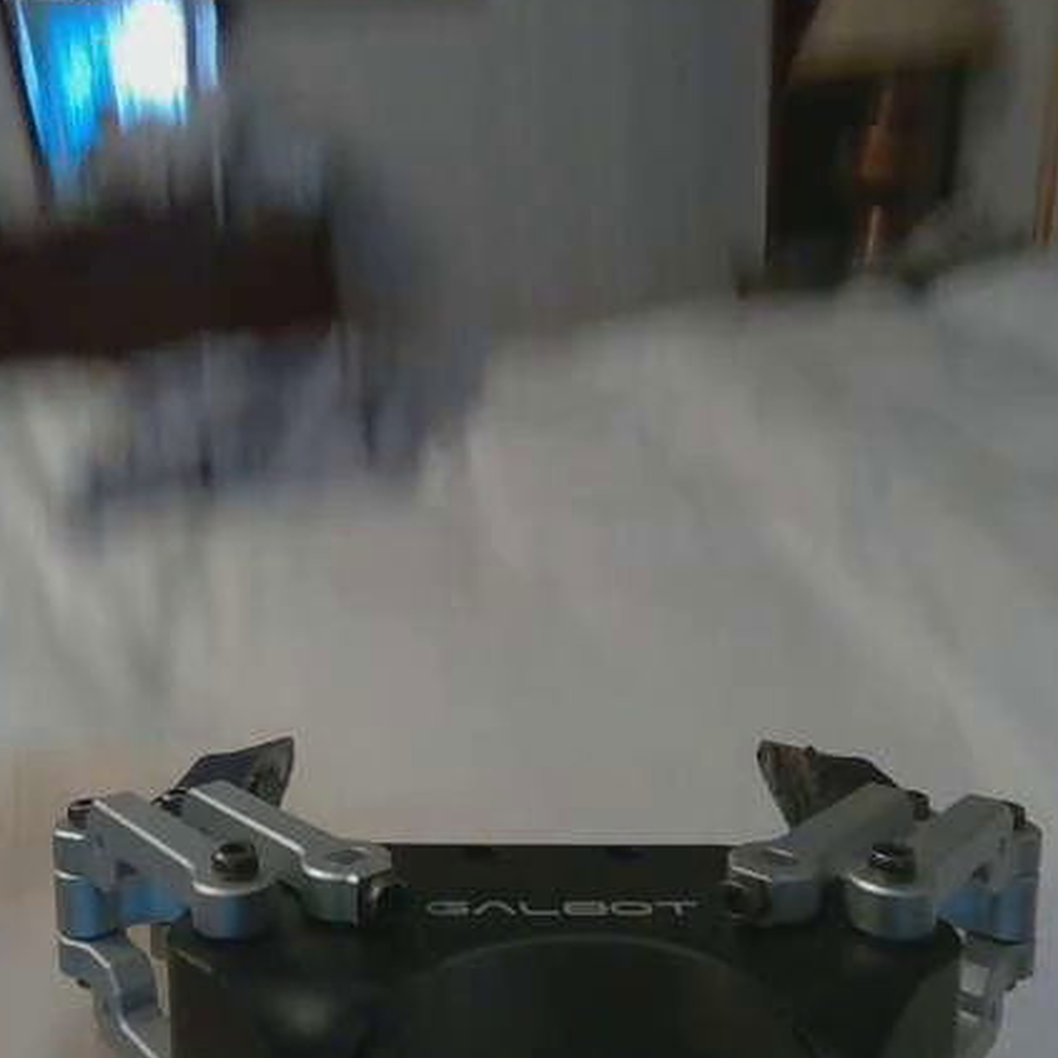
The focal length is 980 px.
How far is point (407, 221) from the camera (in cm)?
344.0
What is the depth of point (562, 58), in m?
3.304
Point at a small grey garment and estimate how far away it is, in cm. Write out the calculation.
Position in the image: (236, 414)
Endpoints: (123, 429), (412, 397)
Span in pixels = √((412 − 123)² + (429 − 397)²) = 291 px
Actual span ≈ 37.8 cm
Depth = focal length × actual span / span in pixels = 980 × 37.8 / 291 = 127.3 cm
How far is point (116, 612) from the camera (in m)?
0.867
